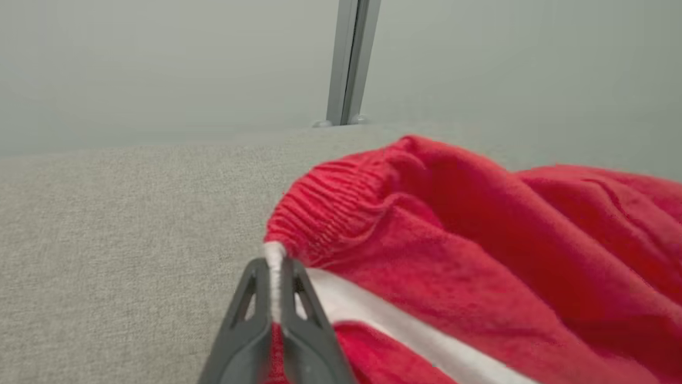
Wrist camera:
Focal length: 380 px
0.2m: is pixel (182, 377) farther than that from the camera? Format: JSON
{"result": false}
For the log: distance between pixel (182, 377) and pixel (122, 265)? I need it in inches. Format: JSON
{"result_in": 2.9}
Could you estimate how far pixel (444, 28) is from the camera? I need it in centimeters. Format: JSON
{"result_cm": 66.3}
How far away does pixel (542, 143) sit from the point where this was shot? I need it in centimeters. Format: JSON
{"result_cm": 36.5}
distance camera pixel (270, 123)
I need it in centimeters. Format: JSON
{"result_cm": 63.1}
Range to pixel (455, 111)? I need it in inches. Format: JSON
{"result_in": 30.0}
